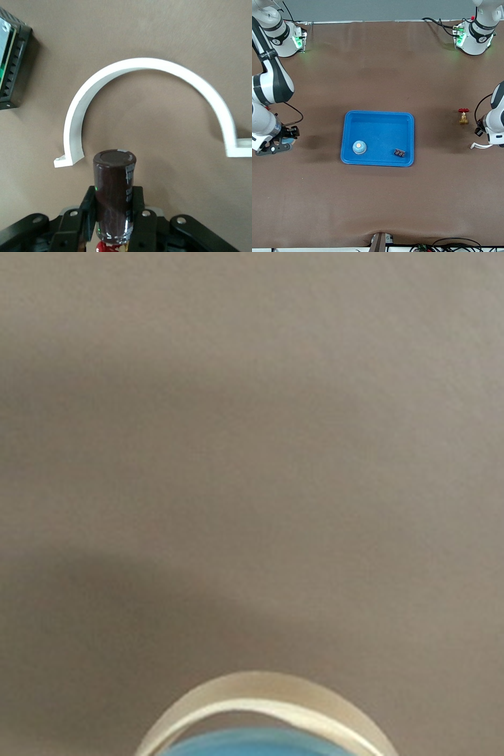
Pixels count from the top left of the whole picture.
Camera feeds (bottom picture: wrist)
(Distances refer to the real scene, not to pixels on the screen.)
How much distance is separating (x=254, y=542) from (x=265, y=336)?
0.07 m

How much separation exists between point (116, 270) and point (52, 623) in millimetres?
116

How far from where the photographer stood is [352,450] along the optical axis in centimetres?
26.5

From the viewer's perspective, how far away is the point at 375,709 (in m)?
0.28

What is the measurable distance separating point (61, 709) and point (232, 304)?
0.481 feet

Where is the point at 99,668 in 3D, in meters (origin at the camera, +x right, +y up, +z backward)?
(-0.051, -0.056, -0.282)

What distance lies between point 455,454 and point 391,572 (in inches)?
1.72

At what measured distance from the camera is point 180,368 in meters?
0.27

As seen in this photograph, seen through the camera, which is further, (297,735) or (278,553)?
(278,553)

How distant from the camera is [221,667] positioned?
0.28 meters

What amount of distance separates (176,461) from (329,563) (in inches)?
2.34

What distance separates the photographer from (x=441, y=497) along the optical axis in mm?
266

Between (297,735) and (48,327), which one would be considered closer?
(297,735)

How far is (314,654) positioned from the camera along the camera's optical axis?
0.28 m

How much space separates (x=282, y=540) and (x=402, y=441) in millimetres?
50

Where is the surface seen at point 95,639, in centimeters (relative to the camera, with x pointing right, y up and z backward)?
(-5.2, -4.5, -28.1)

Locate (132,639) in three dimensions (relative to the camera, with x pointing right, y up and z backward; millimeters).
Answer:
(-40, -45, -280)

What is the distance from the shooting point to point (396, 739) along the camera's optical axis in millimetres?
279

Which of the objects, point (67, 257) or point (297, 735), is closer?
point (297, 735)

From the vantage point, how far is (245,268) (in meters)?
0.26

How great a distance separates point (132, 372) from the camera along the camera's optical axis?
10.48 inches
